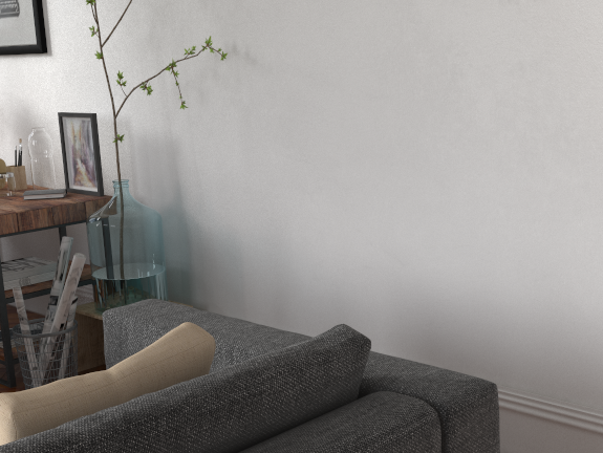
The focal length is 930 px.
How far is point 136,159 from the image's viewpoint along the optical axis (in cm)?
434

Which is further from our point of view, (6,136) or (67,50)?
(6,136)

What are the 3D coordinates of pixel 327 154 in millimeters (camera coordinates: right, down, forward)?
(99, -266, 3486)

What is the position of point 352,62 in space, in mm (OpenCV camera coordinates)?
(184, -580, 3328)

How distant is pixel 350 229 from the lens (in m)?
3.46

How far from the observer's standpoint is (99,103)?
14.7 ft

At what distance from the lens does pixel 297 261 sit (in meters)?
3.69

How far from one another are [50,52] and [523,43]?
2674mm

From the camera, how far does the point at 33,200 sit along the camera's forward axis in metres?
4.22

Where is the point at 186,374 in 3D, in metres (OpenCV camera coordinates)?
(-0.22, 0.29, 1.81)

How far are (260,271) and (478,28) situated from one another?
142cm

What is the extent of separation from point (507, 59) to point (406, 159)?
52 cm

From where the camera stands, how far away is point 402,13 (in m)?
3.14

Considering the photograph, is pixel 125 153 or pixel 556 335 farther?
pixel 125 153

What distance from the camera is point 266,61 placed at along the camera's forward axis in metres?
3.63

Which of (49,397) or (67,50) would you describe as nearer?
(49,397)

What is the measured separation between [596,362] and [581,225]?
0.43 meters

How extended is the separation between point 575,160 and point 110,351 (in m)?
1.48

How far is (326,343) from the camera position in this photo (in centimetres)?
191

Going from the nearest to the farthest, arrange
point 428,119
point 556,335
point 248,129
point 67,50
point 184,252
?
1. point 556,335
2. point 428,119
3. point 248,129
4. point 184,252
5. point 67,50

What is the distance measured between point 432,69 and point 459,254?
0.62 meters

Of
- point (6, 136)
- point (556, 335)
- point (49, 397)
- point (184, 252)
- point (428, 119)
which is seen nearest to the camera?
point (49, 397)

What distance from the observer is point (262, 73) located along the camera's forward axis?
3661 millimetres
